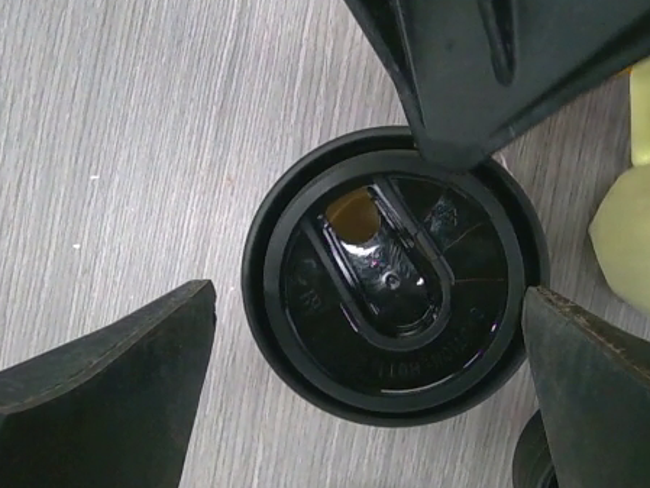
How big is the depth gap between the point at x=283, y=119 and the point at x=188, y=306? 5.6 inches.
How big is the depth gap between the point at x=25, y=230 and the point at x=437, y=248? 5.4 inches.
How big is the depth gap between the point at x=67, y=38 and the point at x=485, y=335? 5.0 inches.
How far back from the lens is the point at x=592, y=202? 10.5 inches.
If you stretched a string from the point at x=592, y=202 straight to the point at x=485, y=335, how long would it be? 5.8 inches.
